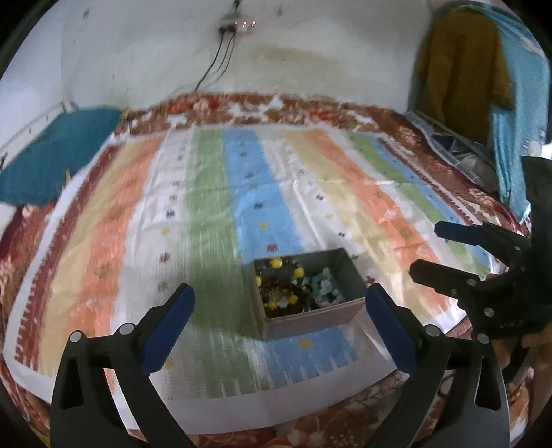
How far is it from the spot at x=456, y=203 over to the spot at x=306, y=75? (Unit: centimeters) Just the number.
92.9
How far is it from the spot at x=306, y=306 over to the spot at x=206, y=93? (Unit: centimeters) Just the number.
103.0
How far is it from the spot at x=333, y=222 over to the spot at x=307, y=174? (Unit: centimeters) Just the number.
17.5
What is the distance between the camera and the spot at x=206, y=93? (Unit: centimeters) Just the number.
84.3
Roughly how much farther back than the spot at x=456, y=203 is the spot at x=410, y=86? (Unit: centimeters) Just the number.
38.6
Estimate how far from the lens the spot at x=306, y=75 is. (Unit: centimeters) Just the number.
89.1
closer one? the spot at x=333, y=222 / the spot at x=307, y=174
spot at x=333, y=222
